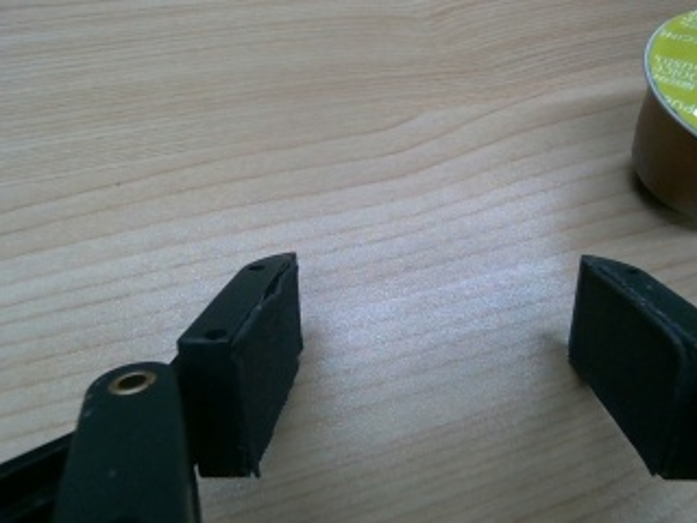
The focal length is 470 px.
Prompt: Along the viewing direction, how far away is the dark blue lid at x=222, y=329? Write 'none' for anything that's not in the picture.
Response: none

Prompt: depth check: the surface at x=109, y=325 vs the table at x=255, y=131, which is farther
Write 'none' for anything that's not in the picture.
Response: the table at x=255, y=131

